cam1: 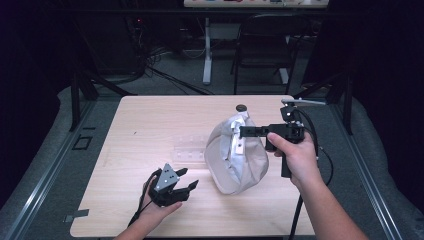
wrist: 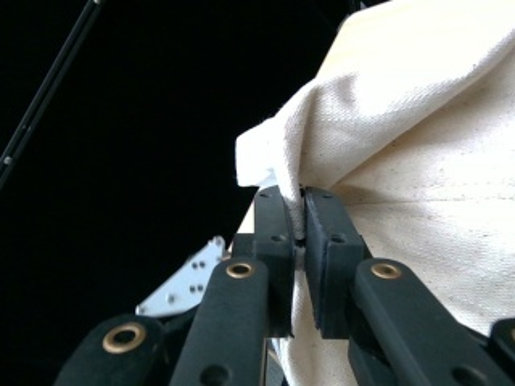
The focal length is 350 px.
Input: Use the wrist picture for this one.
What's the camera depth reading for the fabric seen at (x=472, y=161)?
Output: Approximately 5.4 in.
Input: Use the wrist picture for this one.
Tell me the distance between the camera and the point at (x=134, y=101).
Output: 42.1 in, roughly.
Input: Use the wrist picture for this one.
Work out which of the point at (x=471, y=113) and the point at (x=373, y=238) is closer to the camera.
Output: The point at (x=471, y=113) is nearer the lens.
